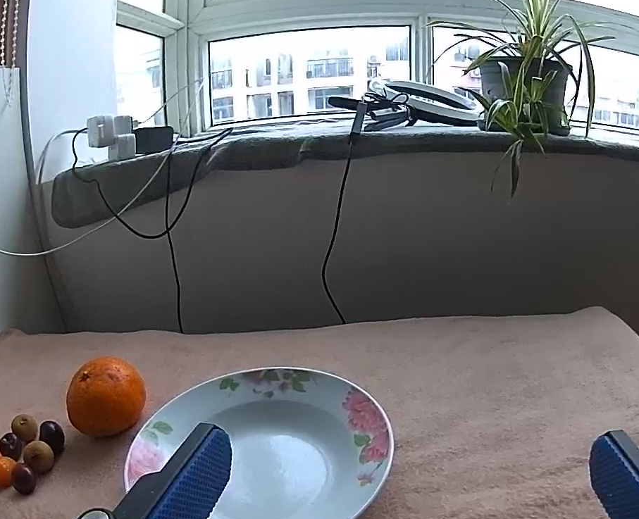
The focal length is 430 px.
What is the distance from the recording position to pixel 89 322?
2.183 feet

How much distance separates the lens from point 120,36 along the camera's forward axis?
92.1 cm

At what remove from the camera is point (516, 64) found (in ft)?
1.518

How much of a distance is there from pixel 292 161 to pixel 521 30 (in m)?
0.426

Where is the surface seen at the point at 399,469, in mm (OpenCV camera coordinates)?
(49, 137, 257)

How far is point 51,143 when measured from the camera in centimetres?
63.3

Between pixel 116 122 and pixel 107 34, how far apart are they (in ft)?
1.154

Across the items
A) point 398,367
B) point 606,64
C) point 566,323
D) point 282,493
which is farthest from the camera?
point 606,64

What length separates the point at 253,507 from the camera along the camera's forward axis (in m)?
0.238

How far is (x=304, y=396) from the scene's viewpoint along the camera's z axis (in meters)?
0.317

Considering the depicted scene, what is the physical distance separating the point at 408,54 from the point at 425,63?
0.061 m

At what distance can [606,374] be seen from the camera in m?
0.312

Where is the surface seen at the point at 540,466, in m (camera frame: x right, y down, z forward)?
(0.141, 0.136, 0.234)

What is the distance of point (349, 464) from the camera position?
0.828ft

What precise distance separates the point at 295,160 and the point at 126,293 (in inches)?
12.97

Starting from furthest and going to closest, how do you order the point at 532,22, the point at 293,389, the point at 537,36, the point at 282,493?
the point at 532,22
the point at 537,36
the point at 293,389
the point at 282,493

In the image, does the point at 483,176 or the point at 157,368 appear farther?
the point at 483,176

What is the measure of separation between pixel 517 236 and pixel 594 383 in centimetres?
28.1

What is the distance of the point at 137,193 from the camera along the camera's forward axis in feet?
1.904

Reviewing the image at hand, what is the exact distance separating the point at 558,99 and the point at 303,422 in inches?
19.68

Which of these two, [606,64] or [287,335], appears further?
[606,64]

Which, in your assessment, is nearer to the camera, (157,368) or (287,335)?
(157,368)

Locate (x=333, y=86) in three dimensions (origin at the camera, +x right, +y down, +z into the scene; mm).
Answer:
(26, -542, 1286)
